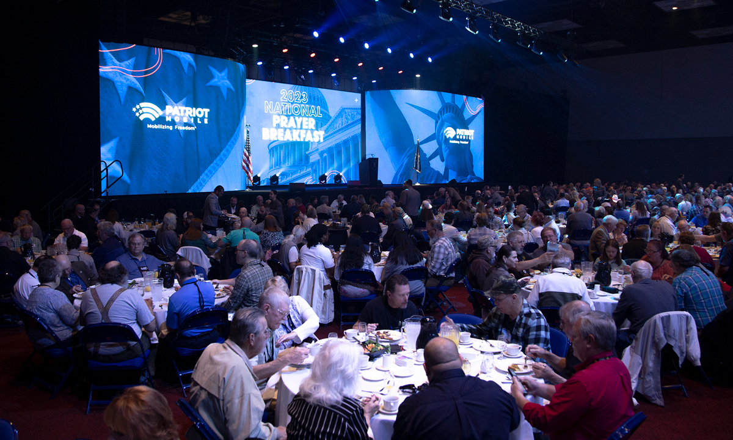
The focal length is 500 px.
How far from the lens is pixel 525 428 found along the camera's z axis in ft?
8.16

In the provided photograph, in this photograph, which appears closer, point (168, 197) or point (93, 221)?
point (93, 221)

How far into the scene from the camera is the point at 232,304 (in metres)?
4.59

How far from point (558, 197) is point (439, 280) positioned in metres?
9.53

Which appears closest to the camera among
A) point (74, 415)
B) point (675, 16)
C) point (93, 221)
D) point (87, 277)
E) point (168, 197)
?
point (74, 415)

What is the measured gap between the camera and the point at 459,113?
2192 centimetres

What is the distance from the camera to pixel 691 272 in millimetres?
4523

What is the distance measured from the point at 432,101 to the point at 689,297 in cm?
1742

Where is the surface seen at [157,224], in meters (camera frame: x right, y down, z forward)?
(-4.50, 0.10, 10.77)

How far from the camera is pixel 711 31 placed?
1948 cm

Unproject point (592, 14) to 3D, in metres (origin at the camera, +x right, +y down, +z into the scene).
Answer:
(7.49, -6.80, 16.62)

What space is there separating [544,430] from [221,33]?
622 inches

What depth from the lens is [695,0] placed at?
15094 mm

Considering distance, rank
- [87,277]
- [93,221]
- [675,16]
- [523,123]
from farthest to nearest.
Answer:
[523,123], [675,16], [93,221], [87,277]

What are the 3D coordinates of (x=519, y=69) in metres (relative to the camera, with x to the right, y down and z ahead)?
(7.80, -7.68, 25.55)

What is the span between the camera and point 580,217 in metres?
8.91

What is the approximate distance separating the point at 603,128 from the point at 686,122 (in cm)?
348

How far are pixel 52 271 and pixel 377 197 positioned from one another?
522 inches

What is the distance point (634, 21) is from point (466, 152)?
26.2 feet

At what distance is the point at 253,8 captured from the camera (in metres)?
15.2

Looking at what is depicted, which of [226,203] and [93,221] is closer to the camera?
[93,221]

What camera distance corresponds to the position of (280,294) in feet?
11.0

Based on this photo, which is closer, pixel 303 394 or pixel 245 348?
pixel 303 394
